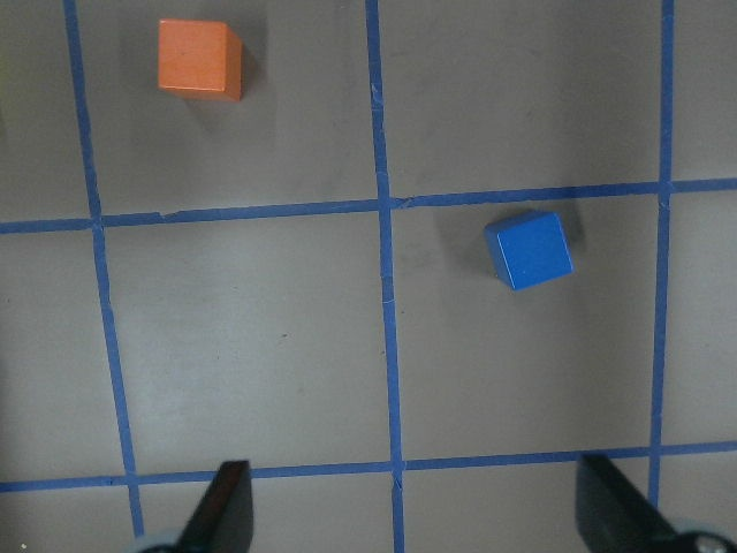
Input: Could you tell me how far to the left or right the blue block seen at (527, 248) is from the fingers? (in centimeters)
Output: Right by 10.8 cm.
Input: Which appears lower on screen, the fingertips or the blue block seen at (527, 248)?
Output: The fingertips.
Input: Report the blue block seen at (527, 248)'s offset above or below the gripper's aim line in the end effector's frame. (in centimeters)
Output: Up by 5.7 cm.
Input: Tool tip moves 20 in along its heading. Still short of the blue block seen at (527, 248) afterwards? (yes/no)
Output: No.
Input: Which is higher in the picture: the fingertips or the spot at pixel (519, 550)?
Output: The fingertips.
